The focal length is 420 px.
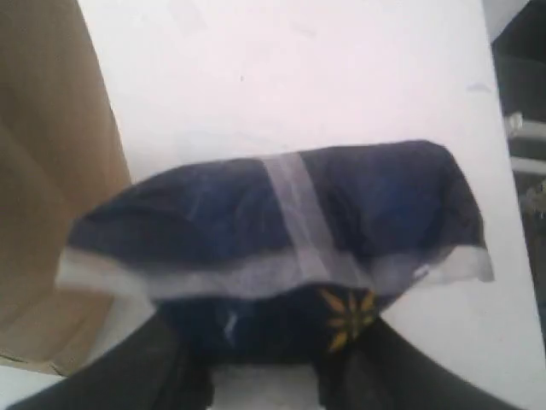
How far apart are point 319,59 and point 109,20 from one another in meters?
0.238

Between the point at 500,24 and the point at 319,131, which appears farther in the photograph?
the point at 500,24

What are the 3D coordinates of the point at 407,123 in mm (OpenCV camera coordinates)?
(147, -67, 458)

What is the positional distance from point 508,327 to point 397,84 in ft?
0.888

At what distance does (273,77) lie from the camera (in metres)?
0.463

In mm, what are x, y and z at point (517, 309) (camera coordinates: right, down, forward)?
(220, 111, 380)

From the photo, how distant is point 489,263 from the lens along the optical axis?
0.397 meters

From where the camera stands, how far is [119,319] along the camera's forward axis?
0.335m

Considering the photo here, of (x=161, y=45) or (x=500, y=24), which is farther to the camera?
(x=500, y=24)

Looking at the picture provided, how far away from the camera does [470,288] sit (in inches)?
15.12

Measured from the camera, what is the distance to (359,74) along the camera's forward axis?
1.573 feet

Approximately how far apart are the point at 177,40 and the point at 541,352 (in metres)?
0.466

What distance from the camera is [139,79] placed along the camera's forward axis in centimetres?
44.1

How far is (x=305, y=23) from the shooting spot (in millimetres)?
503

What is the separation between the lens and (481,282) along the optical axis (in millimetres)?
389

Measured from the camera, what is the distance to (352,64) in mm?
485

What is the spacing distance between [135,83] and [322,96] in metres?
0.198

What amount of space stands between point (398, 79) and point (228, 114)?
20.2 centimetres

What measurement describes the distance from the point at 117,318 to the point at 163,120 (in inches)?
7.56

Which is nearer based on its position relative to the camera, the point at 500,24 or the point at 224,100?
the point at 224,100

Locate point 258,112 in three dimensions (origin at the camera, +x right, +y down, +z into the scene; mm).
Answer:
(-14, -77, 441)
